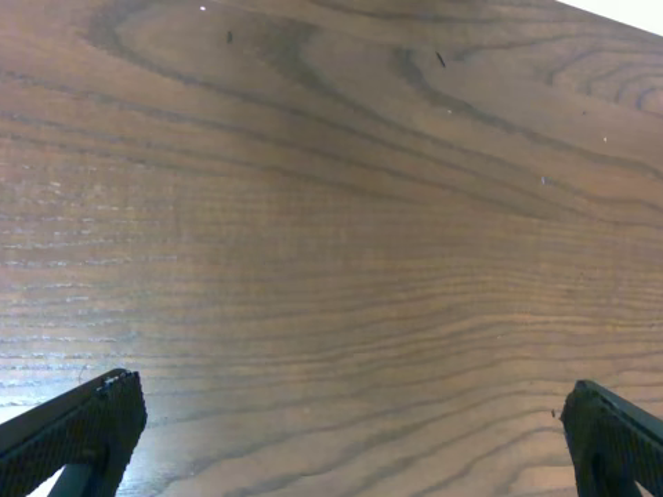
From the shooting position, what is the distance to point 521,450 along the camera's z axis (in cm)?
30.7

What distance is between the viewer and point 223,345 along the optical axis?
0.253m

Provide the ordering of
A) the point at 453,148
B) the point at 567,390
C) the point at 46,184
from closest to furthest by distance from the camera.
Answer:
the point at 46,184
the point at 453,148
the point at 567,390

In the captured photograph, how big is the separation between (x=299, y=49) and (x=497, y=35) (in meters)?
0.145

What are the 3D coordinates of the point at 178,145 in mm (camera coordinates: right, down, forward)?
(-83, -56, 248)

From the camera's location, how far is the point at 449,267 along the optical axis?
0.965ft

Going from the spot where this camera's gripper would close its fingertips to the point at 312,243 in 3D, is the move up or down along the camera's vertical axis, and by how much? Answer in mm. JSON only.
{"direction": "up", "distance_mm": 37}

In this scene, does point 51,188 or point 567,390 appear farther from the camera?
point 567,390

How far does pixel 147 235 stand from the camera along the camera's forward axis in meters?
0.243

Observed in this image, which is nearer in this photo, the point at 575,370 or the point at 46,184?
the point at 46,184

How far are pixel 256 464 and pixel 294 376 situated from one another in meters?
0.054

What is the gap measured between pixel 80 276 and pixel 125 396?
16.5 cm

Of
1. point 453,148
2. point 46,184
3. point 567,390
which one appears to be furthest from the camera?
point 567,390

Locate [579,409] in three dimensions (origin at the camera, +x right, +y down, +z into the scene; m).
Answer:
(0.050, 0.032, 0.087)

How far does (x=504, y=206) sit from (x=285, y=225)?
15.5 centimetres

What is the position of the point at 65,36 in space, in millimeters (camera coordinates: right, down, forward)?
(-136, -109, 233)

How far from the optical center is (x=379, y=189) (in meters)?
0.281

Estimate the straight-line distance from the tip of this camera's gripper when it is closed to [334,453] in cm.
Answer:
19.6

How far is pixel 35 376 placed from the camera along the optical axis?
227mm

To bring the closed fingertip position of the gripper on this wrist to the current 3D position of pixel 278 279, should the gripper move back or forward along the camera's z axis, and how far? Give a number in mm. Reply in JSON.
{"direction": "forward", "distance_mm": 167}

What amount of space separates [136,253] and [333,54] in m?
0.163

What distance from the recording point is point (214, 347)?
252mm

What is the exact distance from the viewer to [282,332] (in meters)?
0.262

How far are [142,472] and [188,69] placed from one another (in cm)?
21.9

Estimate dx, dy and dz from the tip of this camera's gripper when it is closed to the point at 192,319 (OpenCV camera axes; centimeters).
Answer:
(-7.9, 0.4, 15.4)

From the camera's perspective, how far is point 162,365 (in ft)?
0.800

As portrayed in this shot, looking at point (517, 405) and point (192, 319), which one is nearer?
point (192, 319)
